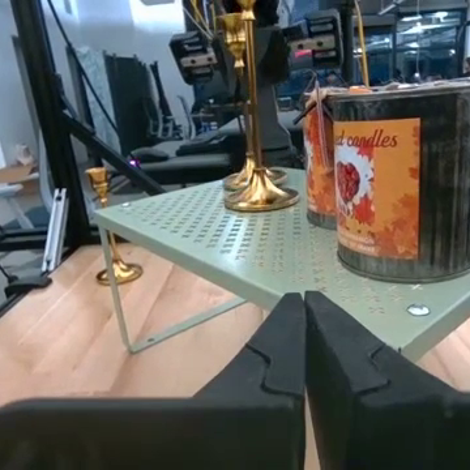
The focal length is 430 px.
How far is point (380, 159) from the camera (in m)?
0.17
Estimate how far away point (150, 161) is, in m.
1.25
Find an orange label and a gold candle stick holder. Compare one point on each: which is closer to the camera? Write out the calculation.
Orange label: at (377, 144), depth ≈ 17.0 cm
Gold candle stick holder: at (128, 272), depth ≈ 62.8 cm
Depths: 17.0 < 62.8
Answer: orange label
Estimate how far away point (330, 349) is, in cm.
7.5
